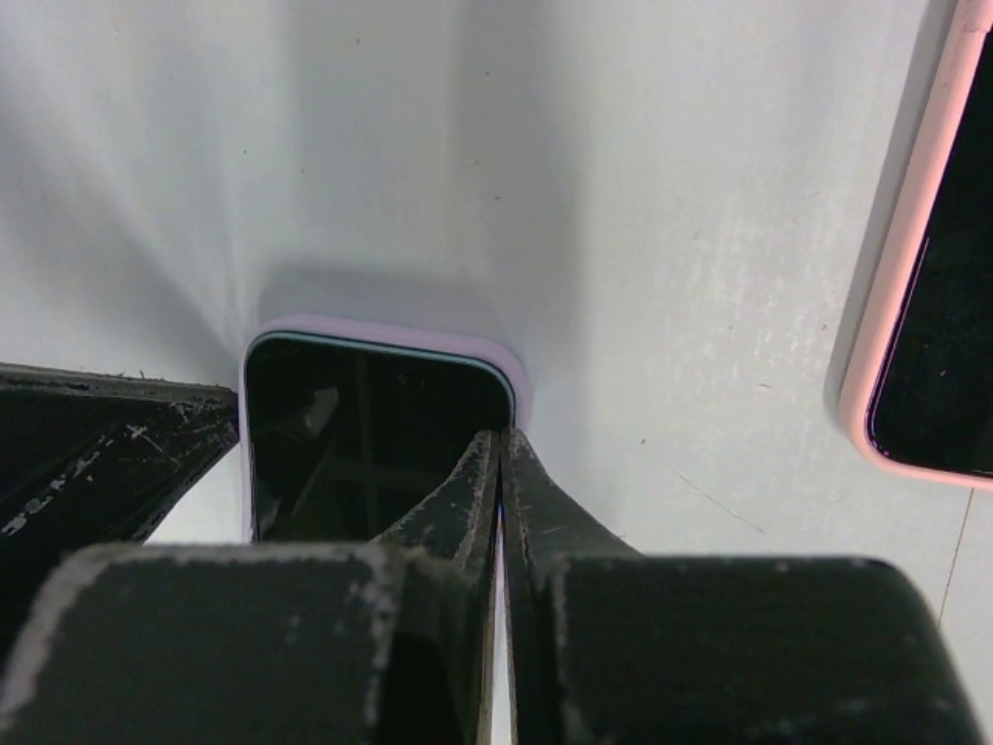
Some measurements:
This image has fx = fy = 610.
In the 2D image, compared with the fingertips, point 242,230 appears higher.
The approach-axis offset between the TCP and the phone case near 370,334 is 3.0 cm.
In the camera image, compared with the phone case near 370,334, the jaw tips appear lower.
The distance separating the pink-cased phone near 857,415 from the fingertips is 8.3 cm.
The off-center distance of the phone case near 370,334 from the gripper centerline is 3.4 cm to the left.
